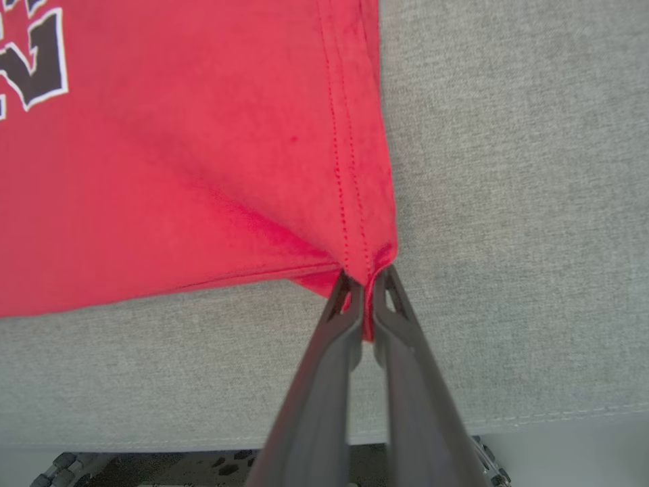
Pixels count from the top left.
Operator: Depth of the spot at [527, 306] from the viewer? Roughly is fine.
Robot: roughly 5 inches
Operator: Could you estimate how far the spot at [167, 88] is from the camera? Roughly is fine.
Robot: roughly 6 inches
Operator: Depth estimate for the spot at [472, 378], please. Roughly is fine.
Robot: roughly 6 inches
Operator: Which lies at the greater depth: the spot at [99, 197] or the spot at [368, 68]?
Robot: the spot at [99, 197]
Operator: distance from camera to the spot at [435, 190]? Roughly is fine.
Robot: roughly 5 inches
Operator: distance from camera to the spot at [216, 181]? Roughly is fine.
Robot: roughly 6 inches
